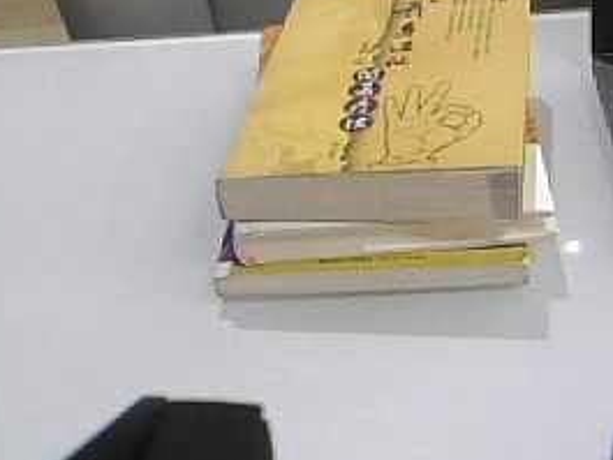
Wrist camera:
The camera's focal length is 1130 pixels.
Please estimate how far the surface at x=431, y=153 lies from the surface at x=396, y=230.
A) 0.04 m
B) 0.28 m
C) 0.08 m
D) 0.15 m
A)
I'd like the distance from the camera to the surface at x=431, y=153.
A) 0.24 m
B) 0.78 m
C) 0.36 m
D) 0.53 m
D)
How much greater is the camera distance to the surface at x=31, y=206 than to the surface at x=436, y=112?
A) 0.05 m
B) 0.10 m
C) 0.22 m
B)
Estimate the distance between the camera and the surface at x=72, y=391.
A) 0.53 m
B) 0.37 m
A)
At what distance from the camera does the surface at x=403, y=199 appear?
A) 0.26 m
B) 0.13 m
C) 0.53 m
C)
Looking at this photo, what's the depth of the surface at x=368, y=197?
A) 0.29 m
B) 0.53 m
B)
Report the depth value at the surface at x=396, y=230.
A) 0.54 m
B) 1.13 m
A)
